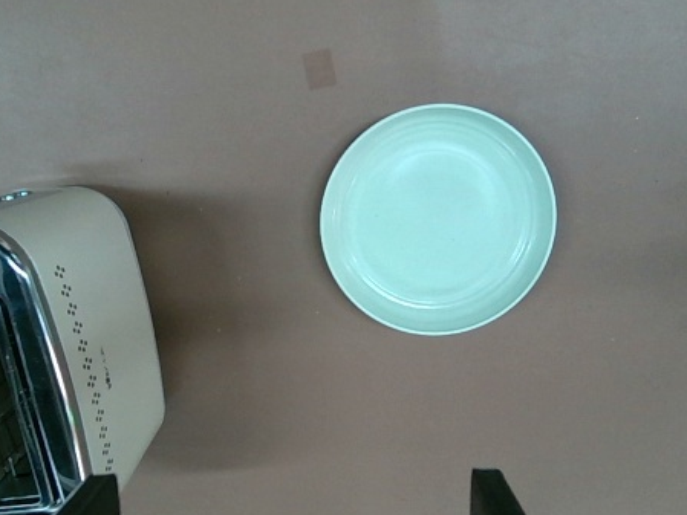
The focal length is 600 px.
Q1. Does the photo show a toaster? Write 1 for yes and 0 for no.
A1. 1

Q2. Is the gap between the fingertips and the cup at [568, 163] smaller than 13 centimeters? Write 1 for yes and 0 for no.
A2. No cup in this image.

